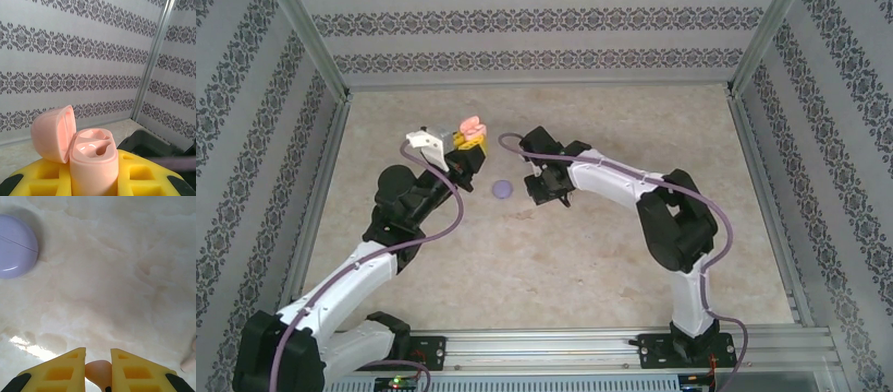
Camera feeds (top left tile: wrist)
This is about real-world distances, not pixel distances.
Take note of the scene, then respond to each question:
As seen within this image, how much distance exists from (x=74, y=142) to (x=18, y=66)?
1.552 ft

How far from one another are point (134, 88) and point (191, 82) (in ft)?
0.901

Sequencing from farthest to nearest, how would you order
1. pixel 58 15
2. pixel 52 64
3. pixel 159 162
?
pixel 52 64 > pixel 58 15 > pixel 159 162

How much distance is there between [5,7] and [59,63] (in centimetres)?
21.7

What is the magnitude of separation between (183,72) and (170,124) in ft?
0.838

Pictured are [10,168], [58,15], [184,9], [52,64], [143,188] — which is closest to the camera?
[143,188]

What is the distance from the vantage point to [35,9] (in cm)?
44.6

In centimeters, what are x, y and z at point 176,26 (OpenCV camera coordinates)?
(36.6, -33.4, 75.4)

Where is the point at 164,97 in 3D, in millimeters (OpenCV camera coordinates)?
(339, -1, 823)

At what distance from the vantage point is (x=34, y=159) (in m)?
0.484

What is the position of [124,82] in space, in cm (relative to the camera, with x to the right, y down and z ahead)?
(13.5, -7.5, 81.7)

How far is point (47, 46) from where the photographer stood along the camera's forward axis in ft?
1.669

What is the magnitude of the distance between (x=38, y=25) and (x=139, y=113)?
0.703 meters

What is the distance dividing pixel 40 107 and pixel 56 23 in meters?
0.288

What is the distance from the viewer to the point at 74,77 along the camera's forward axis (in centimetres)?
61.8

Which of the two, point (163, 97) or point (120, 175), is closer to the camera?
point (120, 175)

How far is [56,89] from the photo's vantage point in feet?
1.925

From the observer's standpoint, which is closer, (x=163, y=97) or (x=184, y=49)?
(x=184, y=49)

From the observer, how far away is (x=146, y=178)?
0.069 meters

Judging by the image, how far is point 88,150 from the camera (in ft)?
0.245

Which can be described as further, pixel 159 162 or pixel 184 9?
pixel 184 9

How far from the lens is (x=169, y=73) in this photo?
2.611ft

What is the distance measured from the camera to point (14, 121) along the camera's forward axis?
53.2 centimetres
